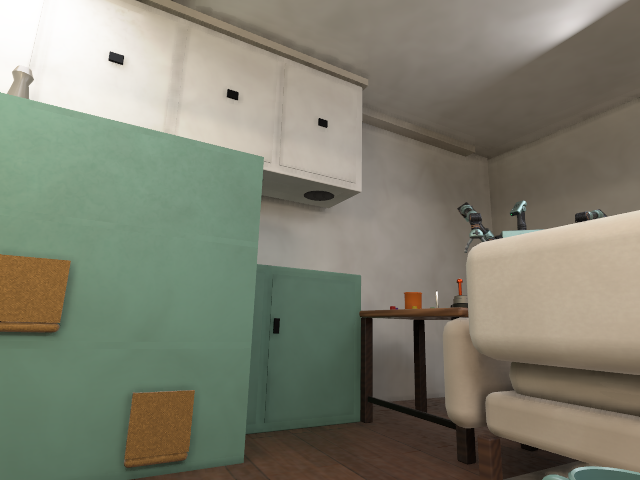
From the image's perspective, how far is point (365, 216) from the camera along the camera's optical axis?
12.219 feet

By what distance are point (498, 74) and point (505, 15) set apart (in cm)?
67.0

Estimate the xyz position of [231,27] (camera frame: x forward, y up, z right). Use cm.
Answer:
(271.3, 151.8, -63.2)

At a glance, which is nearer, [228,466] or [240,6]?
[228,466]

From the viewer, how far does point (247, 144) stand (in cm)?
264.0

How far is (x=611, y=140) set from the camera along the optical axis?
11.971 feet

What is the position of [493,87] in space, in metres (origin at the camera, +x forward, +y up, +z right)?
(3.424, 1.375, 1.564)

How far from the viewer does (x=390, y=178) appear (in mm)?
3973

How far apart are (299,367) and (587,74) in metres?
3.36

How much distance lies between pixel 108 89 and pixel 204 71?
0.62 metres

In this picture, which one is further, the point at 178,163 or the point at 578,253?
the point at 178,163

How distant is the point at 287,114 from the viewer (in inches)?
111.93

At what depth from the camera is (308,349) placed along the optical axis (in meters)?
2.58

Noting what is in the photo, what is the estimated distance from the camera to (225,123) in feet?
8.49

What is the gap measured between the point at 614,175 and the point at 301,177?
3.02 metres

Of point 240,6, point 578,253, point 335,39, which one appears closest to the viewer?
point 578,253

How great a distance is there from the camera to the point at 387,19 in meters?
2.70

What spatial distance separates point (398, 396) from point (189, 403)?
233.6 cm

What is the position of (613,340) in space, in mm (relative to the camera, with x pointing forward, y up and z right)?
(1166, -309, 901)

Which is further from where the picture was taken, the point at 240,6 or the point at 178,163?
the point at 240,6

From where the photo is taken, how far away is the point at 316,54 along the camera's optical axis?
3075mm

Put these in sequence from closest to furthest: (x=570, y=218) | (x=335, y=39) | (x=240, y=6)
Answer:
(x=240, y=6) < (x=335, y=39) < (x=570, y=218)

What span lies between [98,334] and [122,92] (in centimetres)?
147.6
